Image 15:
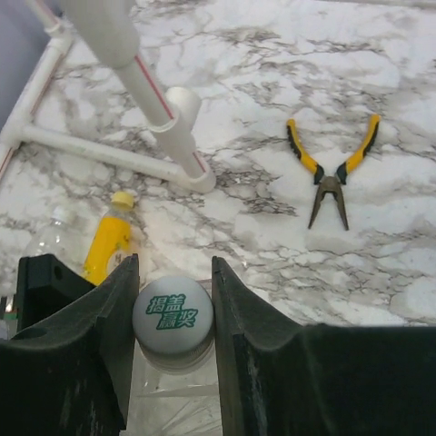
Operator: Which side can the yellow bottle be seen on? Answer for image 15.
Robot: left
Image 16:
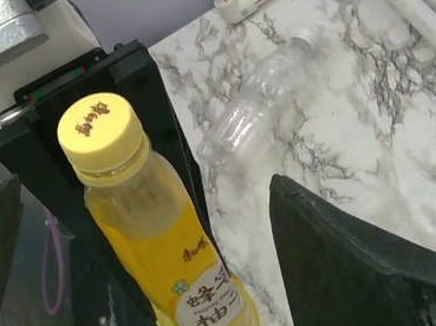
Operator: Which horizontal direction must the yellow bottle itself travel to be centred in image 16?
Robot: right
